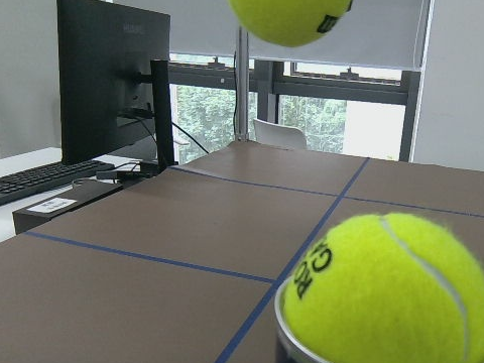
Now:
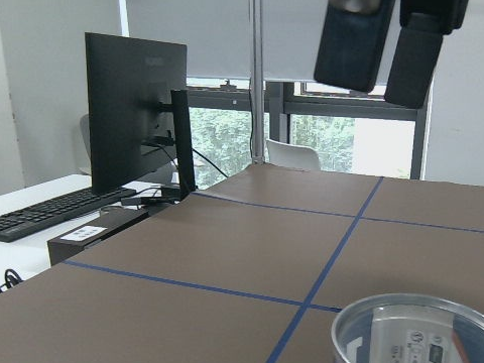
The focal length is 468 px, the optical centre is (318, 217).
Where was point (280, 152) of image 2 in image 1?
[267, 132]
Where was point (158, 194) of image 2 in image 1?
[137, 169]
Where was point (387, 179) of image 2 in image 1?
[373, 161]
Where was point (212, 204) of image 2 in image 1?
[189, 179]
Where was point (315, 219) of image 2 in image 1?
[295, 197]
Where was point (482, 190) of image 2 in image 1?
[469, 173]
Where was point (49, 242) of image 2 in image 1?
[15, 213]
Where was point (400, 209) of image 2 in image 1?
[385, 189]
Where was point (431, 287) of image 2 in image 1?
hidden
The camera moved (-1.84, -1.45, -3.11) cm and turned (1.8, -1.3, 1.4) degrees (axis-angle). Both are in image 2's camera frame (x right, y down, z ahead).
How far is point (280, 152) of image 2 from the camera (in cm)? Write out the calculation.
In image 1: (267, 132)
Lens distortion: small
Without the rotation = (267, 132) rotated by (-1.8, 1.3, -1.4) degrees = (276, 148)
Disparity in x = 276 - 280 = -4 px, too small to triangulate
Depth by eye ≈ 214.9 cm
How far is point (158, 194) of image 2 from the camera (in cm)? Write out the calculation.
In image 1: (137, 169)
Lens distortion: small
Without the rotation = (137, 169) rotated by (-1.8, 1.3, -1.4) degrees = (149, 188)
Disparity in x = 149 - 158 = -9 px, too small to triangulate
Depth by eye ≈ 139.6 cm
